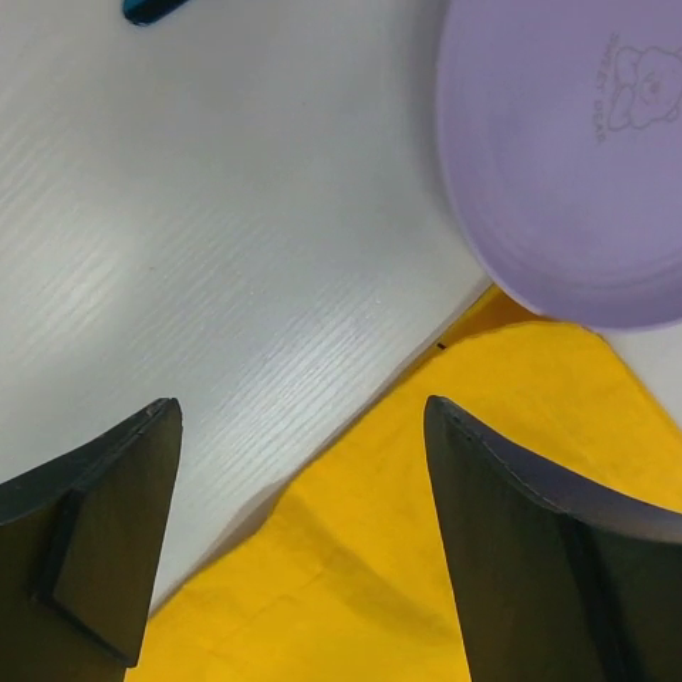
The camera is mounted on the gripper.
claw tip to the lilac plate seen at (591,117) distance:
18.2 centimetres.
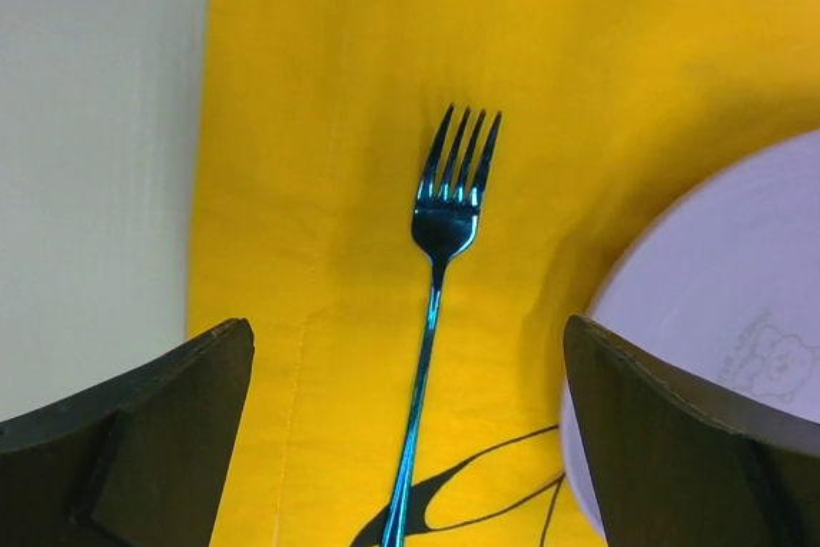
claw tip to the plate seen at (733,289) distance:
14.5 centimetres.
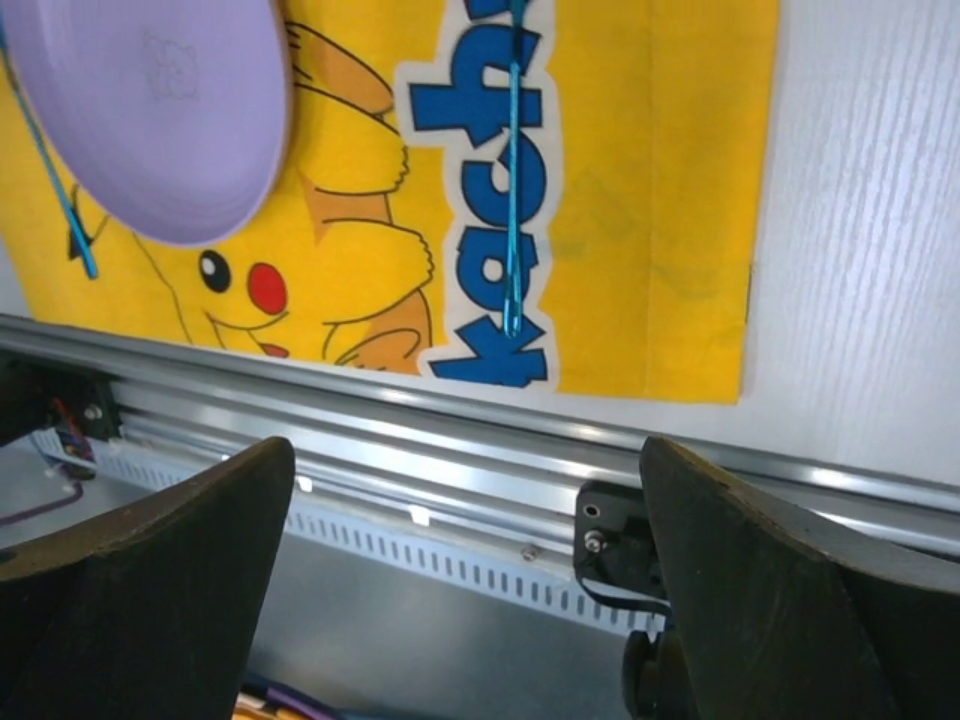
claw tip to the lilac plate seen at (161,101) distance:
32.3 centimetres.
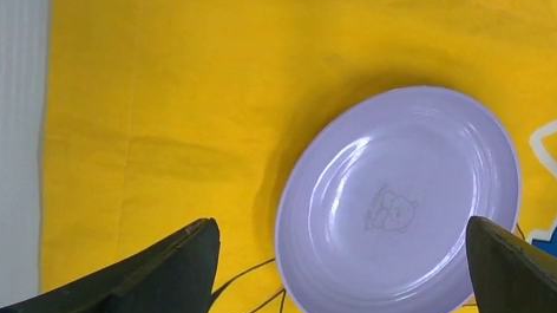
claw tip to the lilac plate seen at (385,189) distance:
20.3 centimetres.
